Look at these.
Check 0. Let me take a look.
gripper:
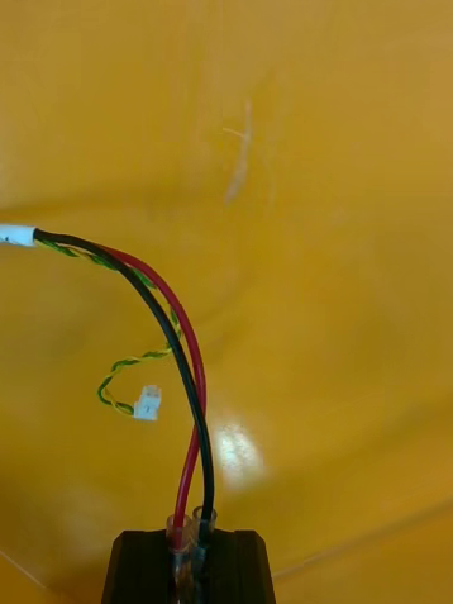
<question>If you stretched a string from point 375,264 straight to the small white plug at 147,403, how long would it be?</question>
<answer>Straight line: 80 millimetres.</answer>
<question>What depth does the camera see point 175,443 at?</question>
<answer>The camera is 165 millimetres from point 175,443.</answer>
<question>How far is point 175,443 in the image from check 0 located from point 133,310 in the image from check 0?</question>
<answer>About 50 millimetres.</answer>
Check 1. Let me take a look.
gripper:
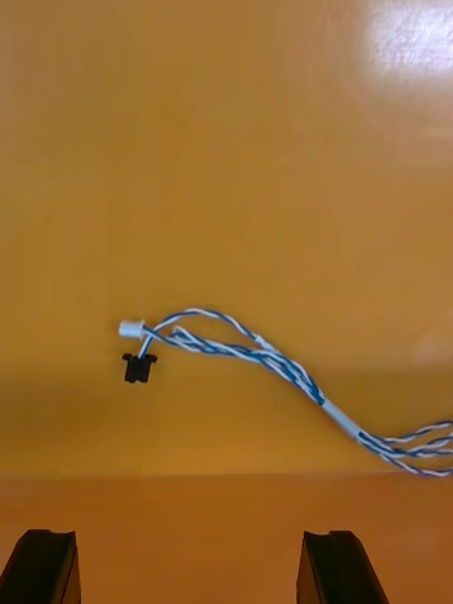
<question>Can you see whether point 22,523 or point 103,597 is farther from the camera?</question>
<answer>Point 22,523 is the farther one.</answer>
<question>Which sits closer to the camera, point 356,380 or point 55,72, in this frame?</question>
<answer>Looks like point 55,72.</answer>
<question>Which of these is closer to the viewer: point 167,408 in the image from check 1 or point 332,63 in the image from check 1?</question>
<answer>Closer: point 332,63 in the image from check 1</answer>
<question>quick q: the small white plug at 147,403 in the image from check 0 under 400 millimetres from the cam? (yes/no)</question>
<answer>yes</answer>
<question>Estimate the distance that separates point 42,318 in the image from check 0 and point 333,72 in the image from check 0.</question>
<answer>Estimated: 102 millimetres.</answer>
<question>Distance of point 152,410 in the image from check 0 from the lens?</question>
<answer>Approximately 159 millimetres.</answer>
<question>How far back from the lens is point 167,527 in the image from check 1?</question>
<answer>It's roughly 178 millimetres from the lens.</answer>
